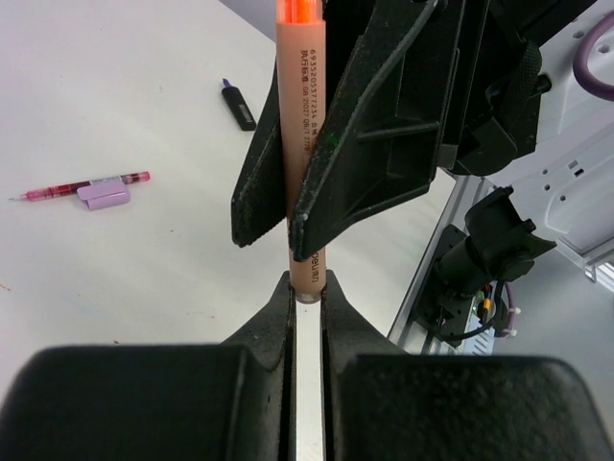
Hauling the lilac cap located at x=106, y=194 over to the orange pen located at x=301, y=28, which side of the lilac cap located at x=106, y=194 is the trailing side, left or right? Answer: Left.
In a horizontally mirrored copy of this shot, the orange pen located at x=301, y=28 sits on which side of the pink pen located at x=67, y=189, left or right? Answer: Left.
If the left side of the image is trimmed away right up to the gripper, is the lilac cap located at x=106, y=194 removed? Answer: Yes.
